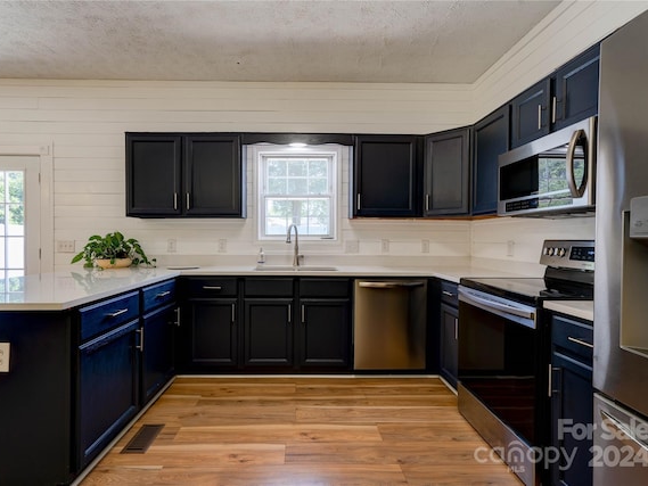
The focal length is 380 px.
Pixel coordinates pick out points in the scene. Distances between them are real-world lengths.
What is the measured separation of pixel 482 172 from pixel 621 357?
1.92m

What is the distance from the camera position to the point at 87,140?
142 inches

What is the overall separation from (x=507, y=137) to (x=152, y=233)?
316cm

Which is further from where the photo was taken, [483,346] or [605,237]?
[483,346]

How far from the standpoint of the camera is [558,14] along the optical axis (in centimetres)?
255

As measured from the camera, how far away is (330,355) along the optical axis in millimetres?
3180

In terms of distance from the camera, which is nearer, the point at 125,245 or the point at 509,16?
the point at 509,16

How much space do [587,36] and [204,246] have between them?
10.9ft

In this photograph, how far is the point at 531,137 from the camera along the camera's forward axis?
2.28 metres

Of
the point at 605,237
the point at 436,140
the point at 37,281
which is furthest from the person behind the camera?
the point at 436,140

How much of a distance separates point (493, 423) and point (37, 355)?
231 cm

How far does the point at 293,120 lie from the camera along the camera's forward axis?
3687mm

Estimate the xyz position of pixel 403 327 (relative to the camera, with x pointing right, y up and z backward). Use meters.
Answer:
(0.66, -0.70, -3.16)

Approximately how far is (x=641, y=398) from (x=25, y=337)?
7.56ft

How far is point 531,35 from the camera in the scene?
284 centimetres

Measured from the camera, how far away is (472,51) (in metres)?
3.13

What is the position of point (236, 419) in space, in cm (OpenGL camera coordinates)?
(-57, -115, -245)

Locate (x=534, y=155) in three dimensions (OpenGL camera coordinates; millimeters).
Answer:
(1148, 479, -2111)

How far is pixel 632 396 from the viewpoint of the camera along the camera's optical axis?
118 cm

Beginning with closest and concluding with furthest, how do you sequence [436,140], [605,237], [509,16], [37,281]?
1. [605,237]
2. [37,281]
3. [509,16]
4. [436,140]

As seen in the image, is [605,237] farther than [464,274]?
No

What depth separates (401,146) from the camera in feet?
11.3

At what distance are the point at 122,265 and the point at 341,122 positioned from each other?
2.43m
